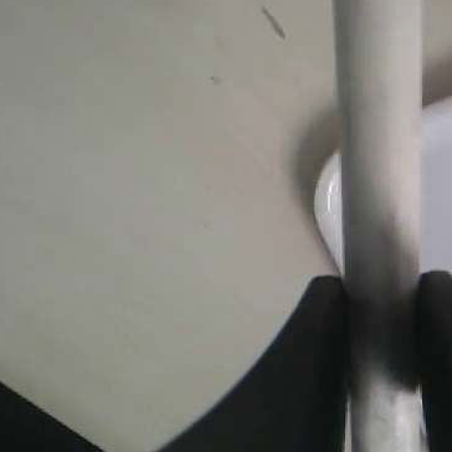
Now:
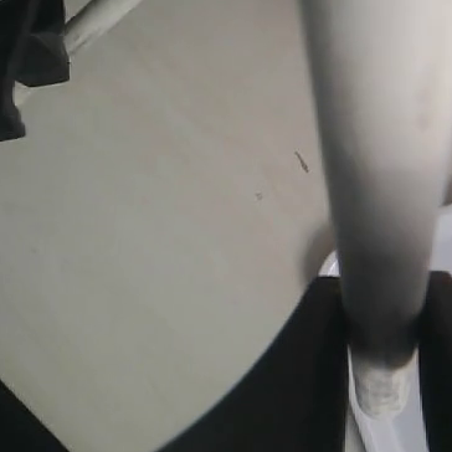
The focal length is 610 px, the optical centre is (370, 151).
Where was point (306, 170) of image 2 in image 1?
[281, 35]
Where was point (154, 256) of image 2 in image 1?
[87, 174]
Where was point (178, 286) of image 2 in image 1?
[128, 211]
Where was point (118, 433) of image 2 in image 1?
[94, 385]
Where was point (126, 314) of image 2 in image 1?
[68, 250]
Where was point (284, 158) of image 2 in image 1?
[247, 18]
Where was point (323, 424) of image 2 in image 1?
on the gripper
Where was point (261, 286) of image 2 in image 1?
[242, 204]
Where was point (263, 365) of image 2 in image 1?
on the gripper
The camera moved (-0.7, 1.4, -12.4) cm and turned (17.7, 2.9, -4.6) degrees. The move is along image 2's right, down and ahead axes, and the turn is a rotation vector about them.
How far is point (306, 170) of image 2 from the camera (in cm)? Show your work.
In image 1: (281, 35)
Lens distortion: small
Corrected for the turn = (281, 35) rotated by (-17.7, -2.9, 4.6) degrees = (252, 217)
Disparity in x = 252 − 306 = -54 px
Pixels from centre = 252 − 370 = -118 px
Depth = (focal length × move right − pixels from centre × move ahead) ÷ disparity = (610 × (-0.7) − (-118) × (-12.4)) ÷ (-54) = (-427 − 1463.2) ÷ (-54) = -1890.2 ÷ (-54) = 35.0 cm
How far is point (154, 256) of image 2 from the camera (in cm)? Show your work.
In image 1: (87, 174)
Lens distortion: small
Corrected for the turn = (87, 174) rotated by (-17.7, -2.9, 4.6) degrees = (22, 347)
Disparity in x = 22 − 154 = -132 px
Pixels from centre = 22 − 370 = -348 px
Depth = (focal length × move right − pixels from centre × move ahead) ÷ disparity = (610 × (-0.7) − (-348) × (-12.4)) ÷ (-132) = (-427 − 4315.2) ÷ (-132) = -4742.2 ÷ (-132) = 35.9 cm
